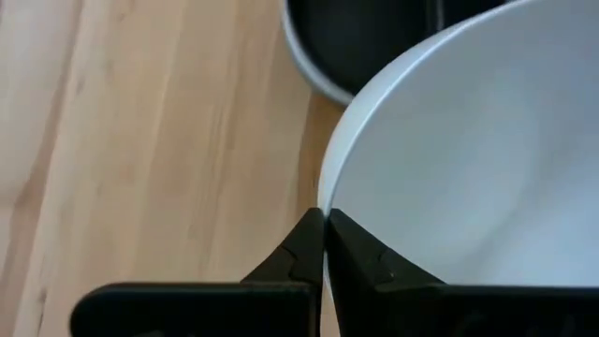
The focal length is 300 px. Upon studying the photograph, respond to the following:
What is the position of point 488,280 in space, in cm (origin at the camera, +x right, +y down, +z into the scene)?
(9.3, 5.5, 14.9)

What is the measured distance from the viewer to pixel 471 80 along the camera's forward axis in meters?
0.119

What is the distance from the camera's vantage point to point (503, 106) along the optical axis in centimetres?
12.9

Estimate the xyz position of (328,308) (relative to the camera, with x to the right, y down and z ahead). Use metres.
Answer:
(0.027, 0.138, 0.303)

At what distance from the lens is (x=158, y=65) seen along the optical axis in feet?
0.926

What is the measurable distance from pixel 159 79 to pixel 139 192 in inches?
4.24

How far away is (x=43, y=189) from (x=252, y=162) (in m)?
0.190

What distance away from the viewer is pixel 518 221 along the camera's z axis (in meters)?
0.149

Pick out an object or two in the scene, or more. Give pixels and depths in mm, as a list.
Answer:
- black bowl [360,42]: 276 mm

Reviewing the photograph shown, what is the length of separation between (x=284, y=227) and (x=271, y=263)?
0.236 m

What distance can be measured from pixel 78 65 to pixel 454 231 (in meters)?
0.331

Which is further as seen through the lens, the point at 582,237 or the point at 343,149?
the point at 582,237

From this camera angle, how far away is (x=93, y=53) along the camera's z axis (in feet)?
0.903

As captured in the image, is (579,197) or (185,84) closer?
(579,197)

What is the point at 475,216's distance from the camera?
0.479 feet

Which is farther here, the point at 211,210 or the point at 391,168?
the point at 211,210

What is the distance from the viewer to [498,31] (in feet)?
0.355

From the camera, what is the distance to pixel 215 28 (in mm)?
287
